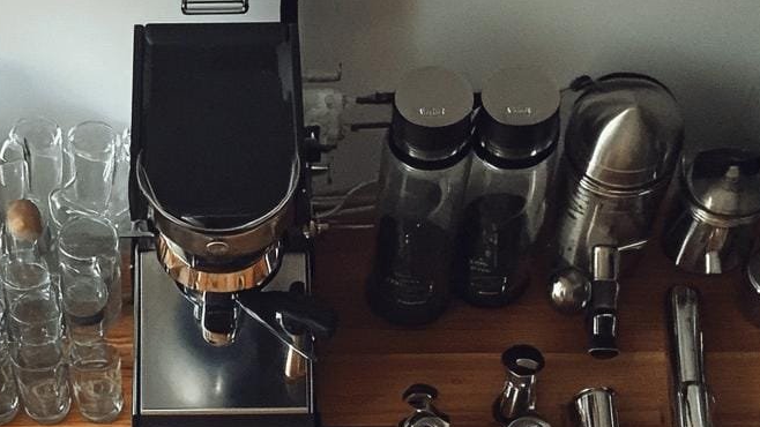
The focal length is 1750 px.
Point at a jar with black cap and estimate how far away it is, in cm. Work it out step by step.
Pixel: (421, 195)
Edge pixels: (404, 323), (438, 67)
Size in pixels = sqrt((438 - 404)^2 + (323 - 67)^2) = 258 px
Actual size ≈ 22.1 cm
Distance from the camera = focal length * actual size / size in pixels = 1750 * 22.1 / 258 = 149.9 cm
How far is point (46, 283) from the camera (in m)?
1.537
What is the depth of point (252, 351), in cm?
150.0
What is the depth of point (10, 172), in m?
1.557
